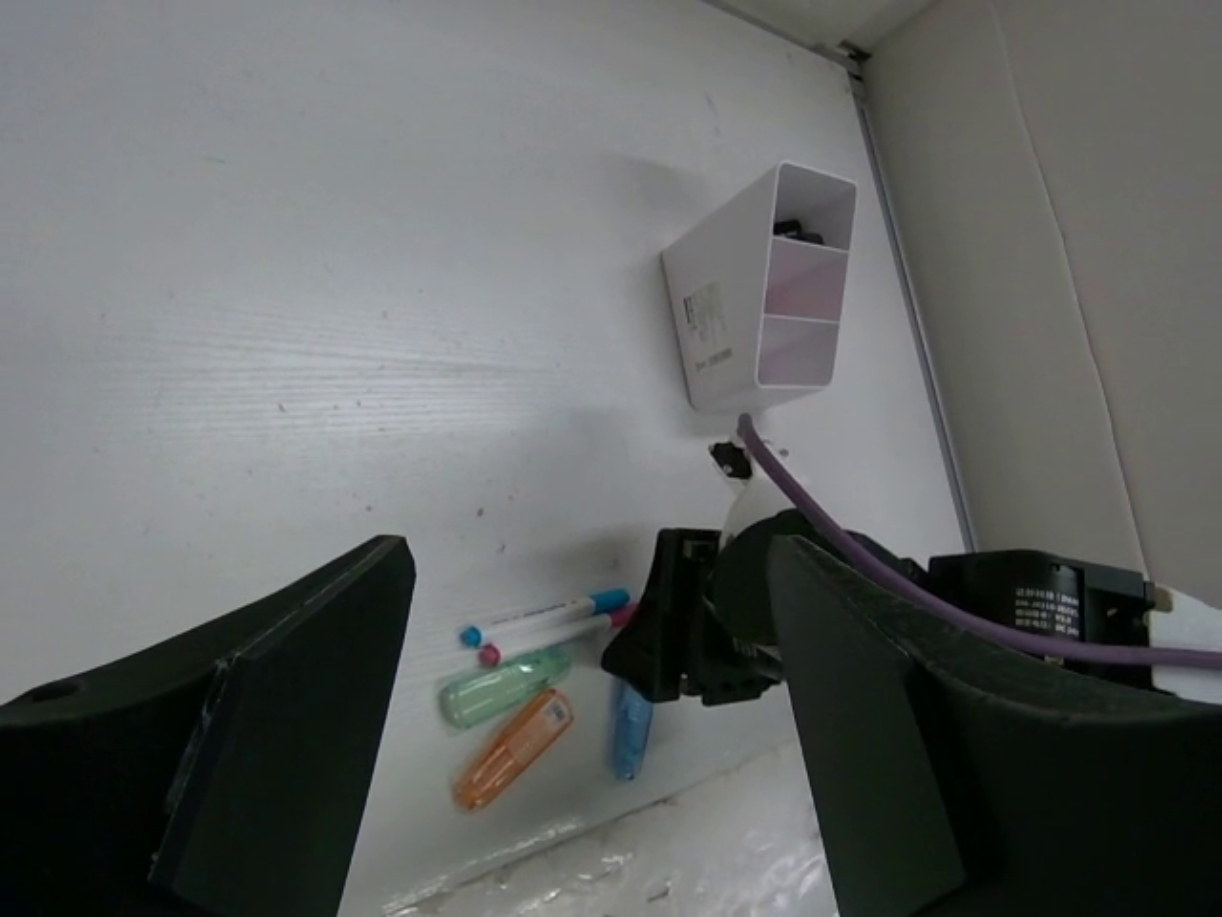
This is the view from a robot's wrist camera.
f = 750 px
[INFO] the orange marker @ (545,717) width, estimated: 3 centimetres
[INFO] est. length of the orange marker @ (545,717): 9 centimetres
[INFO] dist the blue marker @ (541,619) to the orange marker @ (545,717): 6 centimetres
